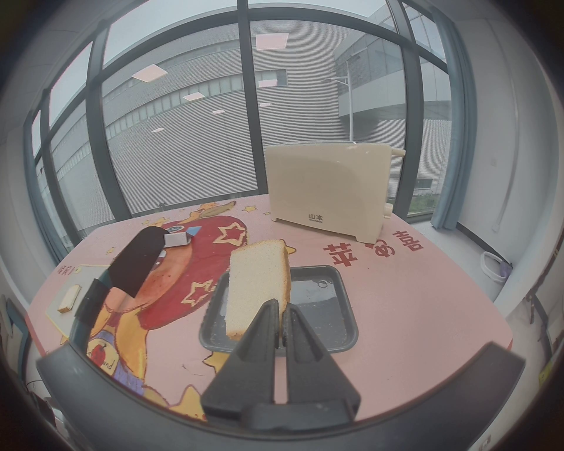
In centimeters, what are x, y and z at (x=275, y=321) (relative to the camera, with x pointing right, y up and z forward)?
(-0.3, -4.9, 7.1)

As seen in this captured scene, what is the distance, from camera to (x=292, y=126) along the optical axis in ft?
3.343

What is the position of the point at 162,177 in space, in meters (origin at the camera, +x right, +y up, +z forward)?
(-1.058, 0.437, 1.117)

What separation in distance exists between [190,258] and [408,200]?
1.901m

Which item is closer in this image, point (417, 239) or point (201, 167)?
point (417, 239)

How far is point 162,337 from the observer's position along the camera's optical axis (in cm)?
12.9

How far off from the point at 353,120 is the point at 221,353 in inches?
59.17

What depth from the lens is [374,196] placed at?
0.211 meters

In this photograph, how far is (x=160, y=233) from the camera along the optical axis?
27.4cm

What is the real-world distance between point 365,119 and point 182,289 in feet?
5.114

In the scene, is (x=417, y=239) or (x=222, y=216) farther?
(x=222, y=216)

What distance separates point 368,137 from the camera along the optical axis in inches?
43.88

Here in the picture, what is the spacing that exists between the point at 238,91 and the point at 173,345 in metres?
1.370

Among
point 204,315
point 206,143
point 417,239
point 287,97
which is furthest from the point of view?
point 206,143

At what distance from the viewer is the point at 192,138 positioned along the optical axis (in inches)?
39.71

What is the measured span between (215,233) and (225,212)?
0.373ft

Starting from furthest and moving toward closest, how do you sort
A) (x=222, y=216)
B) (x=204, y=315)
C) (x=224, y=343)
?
(x=222, y=216) → (x=204, y=315) → (x=224, y=343)

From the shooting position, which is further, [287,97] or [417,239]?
[287,97]

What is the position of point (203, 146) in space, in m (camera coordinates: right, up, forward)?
(-0.622, 0.633, 1.055)

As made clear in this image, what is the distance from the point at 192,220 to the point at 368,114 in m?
1.486

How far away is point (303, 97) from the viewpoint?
0.917 metres

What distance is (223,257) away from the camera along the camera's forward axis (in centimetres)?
25.5

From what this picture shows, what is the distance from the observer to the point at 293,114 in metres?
0.974
